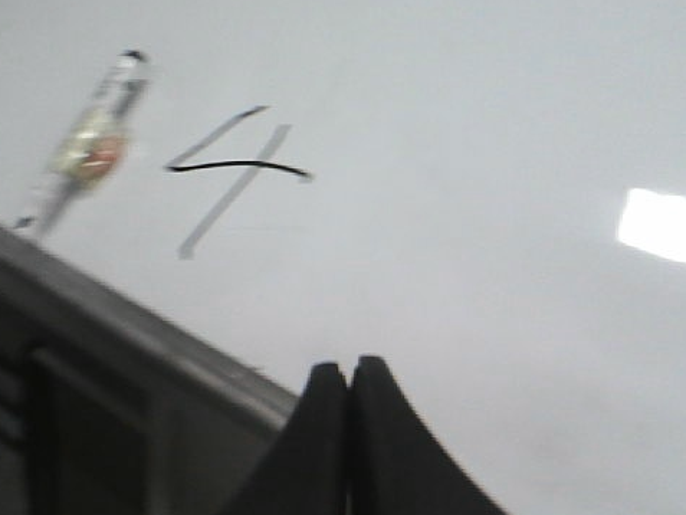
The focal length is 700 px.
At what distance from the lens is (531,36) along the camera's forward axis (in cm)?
37.3

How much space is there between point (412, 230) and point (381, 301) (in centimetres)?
3.9

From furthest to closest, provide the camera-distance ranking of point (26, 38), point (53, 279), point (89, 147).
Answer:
point (26, 38), point (89, 147), point (53, 279)

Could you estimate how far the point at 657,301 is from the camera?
0.306 metres

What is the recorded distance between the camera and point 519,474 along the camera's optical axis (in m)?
0.302

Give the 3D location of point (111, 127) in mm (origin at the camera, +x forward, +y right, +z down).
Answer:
(461, -151, -85)

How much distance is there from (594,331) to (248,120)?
0.233 m

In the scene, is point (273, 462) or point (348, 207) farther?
point (348, 207)

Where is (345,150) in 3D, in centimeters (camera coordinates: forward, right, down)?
(38.7, 0.2, -5.9)

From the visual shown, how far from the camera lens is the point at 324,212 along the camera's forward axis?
14.84 inches

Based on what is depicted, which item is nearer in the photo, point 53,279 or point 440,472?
point 440,472

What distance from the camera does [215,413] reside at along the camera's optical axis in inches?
14.06

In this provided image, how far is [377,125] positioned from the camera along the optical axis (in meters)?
0.387

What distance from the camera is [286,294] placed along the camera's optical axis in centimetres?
36.4

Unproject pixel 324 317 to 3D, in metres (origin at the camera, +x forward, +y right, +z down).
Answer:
(0.352, -0.009, 0.030)

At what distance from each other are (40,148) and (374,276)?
0.266 meters

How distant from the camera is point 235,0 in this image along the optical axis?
0.469 m

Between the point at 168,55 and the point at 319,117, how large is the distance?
13.5 cm

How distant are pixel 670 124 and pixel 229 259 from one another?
9.15 inches

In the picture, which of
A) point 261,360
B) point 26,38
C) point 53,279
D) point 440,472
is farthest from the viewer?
point 26,38

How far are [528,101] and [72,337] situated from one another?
295mm

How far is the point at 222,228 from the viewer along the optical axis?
39.6 cm

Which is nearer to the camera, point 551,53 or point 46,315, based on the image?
point 551,53
